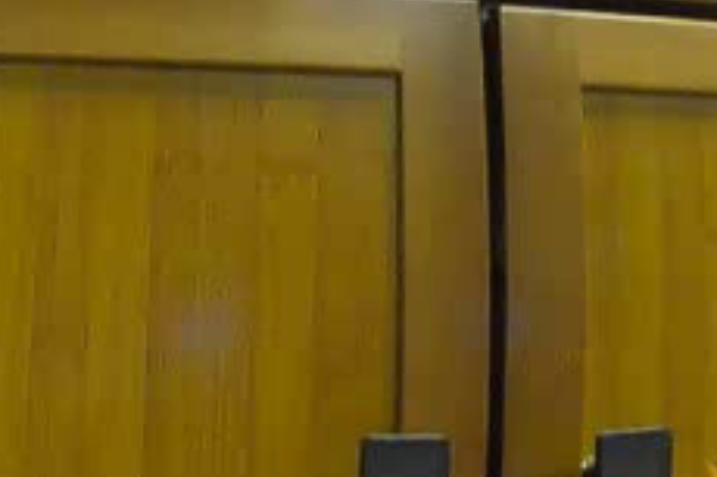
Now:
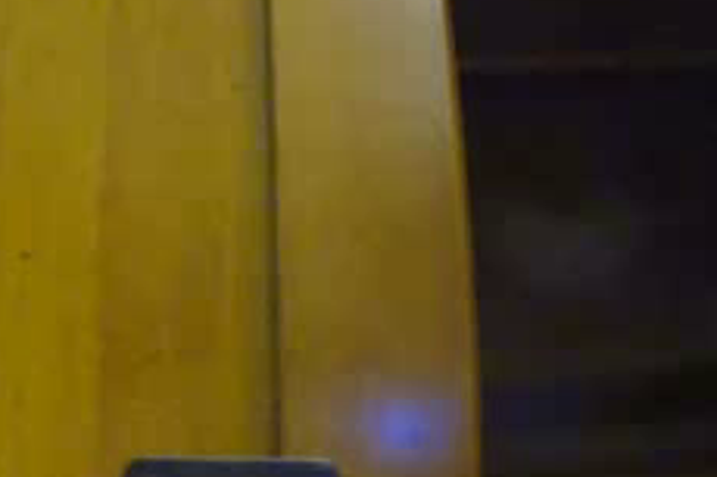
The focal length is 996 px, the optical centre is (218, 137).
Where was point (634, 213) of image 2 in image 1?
hidden
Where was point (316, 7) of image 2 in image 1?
[423, 210]
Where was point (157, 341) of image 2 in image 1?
[338, 376]
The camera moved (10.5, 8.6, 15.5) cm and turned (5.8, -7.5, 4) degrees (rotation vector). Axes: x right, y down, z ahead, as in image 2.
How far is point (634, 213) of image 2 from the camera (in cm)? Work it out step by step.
Same point in image 1: hidden, so can't triangulate
Depth by eye ~ 52.3 cm
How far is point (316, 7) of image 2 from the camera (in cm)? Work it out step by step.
Same point in image 1: (423, 210)
Lens distortion: too large to triangulate
Depth by eye ~ 18.4 cm
